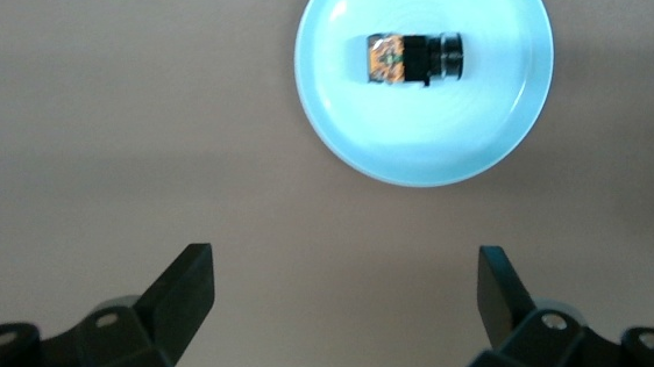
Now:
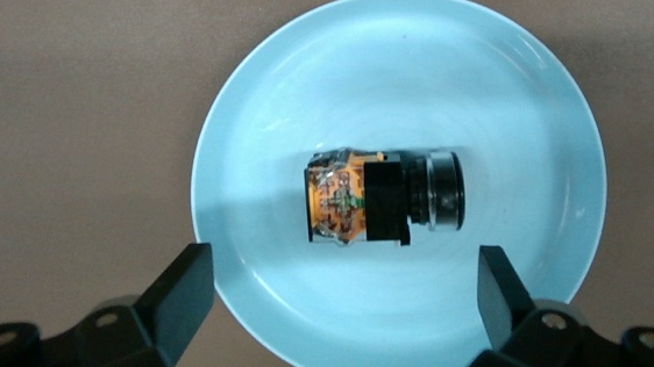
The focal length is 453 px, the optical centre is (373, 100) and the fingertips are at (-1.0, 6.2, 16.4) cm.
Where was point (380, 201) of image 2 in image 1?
[412, 58]
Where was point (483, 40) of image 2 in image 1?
out of view
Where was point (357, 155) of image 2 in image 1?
[398, 35]
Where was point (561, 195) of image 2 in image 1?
[525, 64]
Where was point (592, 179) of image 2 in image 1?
[544, 53]
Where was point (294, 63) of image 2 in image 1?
out of view
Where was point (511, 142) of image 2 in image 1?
[495, 29]
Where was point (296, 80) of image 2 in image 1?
out of view
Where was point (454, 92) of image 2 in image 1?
out of view
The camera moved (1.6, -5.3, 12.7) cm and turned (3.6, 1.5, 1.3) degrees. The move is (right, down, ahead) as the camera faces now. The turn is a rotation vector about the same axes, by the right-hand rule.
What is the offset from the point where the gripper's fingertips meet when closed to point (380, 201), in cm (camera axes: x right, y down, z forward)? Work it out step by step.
Same point in image 1: (412, 58)
Lens distortion: small
Without the rotation = (412, 58) rotated by (-3.6, -1.5, -1.3) degrees = (399, 86)
Disparity in y = 86 - 201 = -115 px
Pixels from centre = 86 - 100 = -14 px
Depth = (focal length * move down - pixels from centre * move ahead) / disparity = (453 * (-5.3) - (-14) * 12.7) / (-115) = (-2400.9 - (-177.8)) / (-115) = -2223.1 / (-115) = 19.3 cm
Right of the camera = (x - centre x) * depth / focal length = (380 - 373) * 19.3 / 453 = 0.3 cm
Down from the camera = (y - centre y) * depth / focal length = (201 - 100) * 19.3 / 453 = 4.3 cm
From the fingertips = (right, down, depth) - fingertips = (0.3, 4.3, 19.3) - (-1.0, 6.2, 16.4) = (1.3, -1.9, 2.9) cm
Would the fingertips close on that exact spot? no
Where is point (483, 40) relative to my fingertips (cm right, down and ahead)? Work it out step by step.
Same point in image 1: out of view, so can't triangulate
Depth ~ 20.1 cm
Right of the camera = (x - centre x) * depth / focal length = (483 - 373) * 20.1 / 453 = 4.9 cm
Down from the camera = (y - centre y) * depth / focal length = (40 - 100) * 20.1 / 453 = -2.7 cm
From the fingertips = (right, down, depth) - fingertips = (4.9, -2.7, 20.1) - (-1.0, 6.2, 16.4) = (5.9, -8.9, 3.7) cm
Would the fingertips close on that exact spot? no
